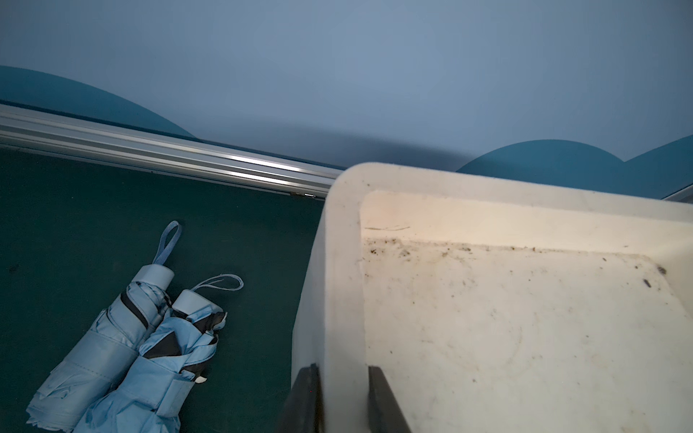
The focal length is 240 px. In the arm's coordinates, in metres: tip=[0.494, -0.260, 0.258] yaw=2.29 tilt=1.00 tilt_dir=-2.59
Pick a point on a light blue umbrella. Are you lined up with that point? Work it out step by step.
Light blue umbrella: pixel (92, 368)
Going straight down, the gripper lands at: (342, 373)
Gap right in the image ≈ -0.194 m
Gap up in the image ≈ 0.008 m
Image right, in the arm's axes = (cos(yaw), sin(yaw)) = (cos(2.29), sin(2.29)) = (-0.659, 0.752)
Image up, in the arm's axes = (-sin(yaw), cos(yaw)) = (-0.752, -0.659)
Move = gap right · image right + gap up · image up = -0.194 · (-0.659, 0.752) + 0.008 · (-0.752, -0.659) = (0.122, -0.151) m
Target = tip + move = (0.494, -0.260) + (0.122, -0.151) = (0.616, -0.411) m
Distance to move = √(0.122² + (-0.151)²) = 0.194 m
Lined up (within 0.02 m)? 0.194 ≥ 0.02, so no
